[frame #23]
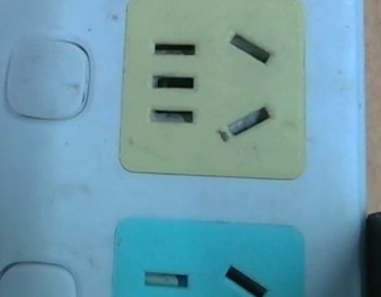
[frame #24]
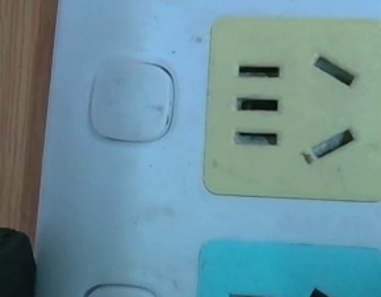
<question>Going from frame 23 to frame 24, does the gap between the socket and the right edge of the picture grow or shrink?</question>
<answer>Shrink</answer>
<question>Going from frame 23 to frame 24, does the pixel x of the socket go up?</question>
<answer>Yes</answer>
